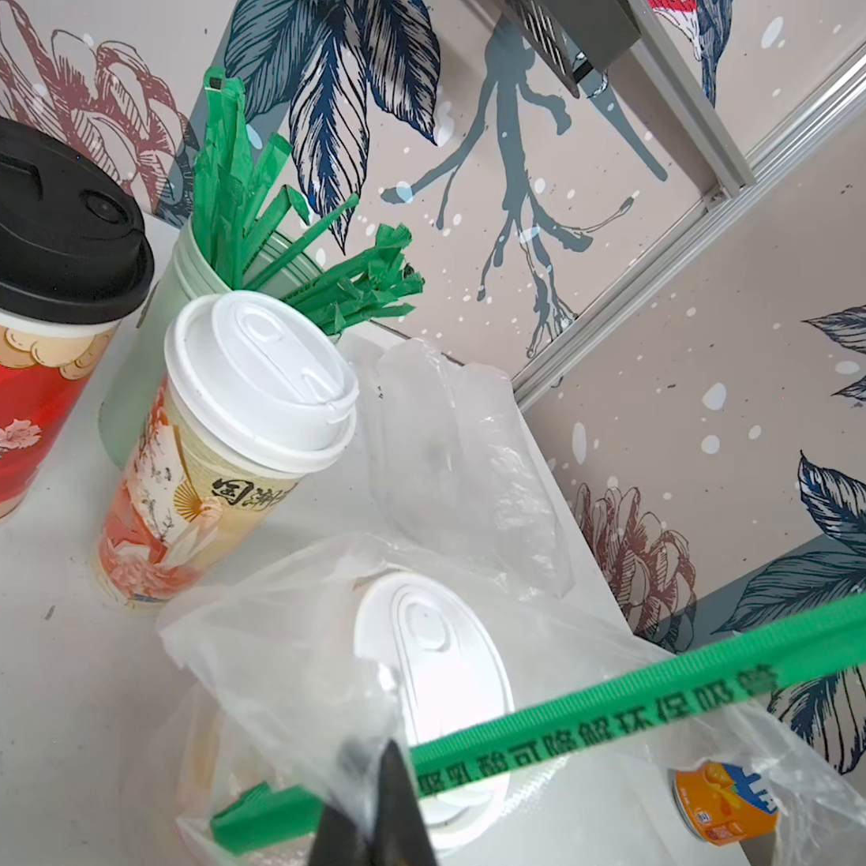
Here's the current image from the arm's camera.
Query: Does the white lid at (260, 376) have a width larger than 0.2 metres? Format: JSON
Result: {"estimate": false}
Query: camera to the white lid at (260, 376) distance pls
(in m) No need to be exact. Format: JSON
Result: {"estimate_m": 0.21}
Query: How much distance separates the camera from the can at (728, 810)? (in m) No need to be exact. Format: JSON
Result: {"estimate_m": 0.50}
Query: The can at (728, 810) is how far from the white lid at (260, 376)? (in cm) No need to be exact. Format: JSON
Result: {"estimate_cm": 59}
